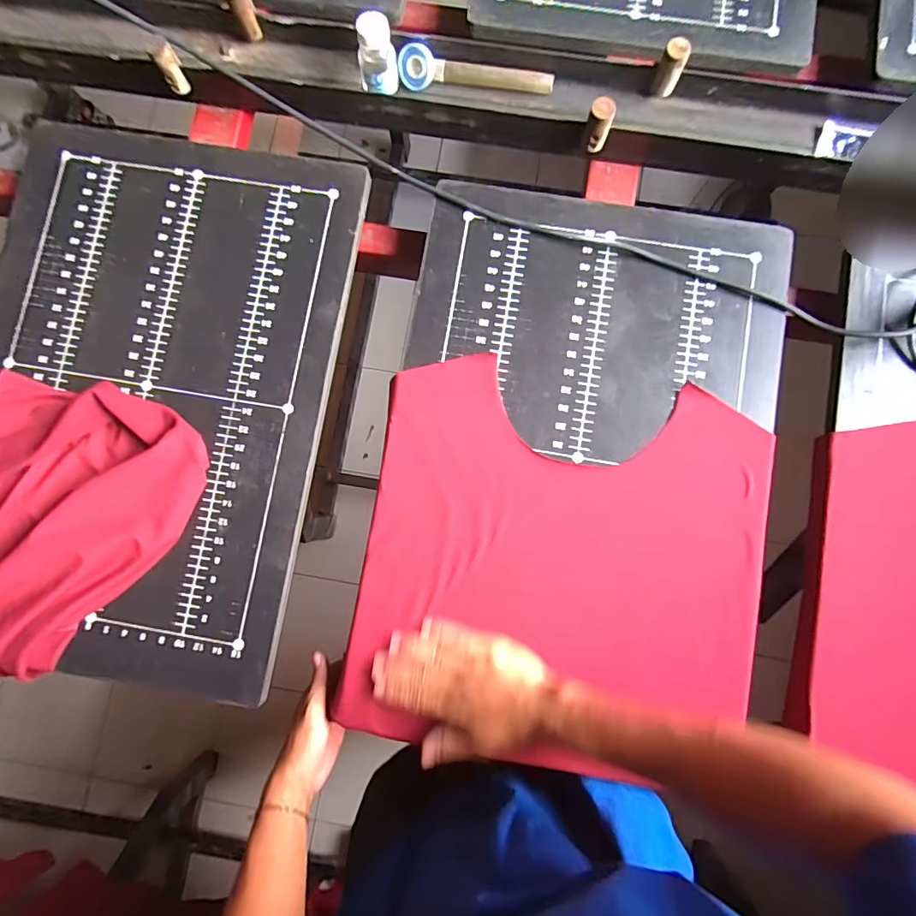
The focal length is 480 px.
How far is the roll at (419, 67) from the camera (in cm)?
53.2
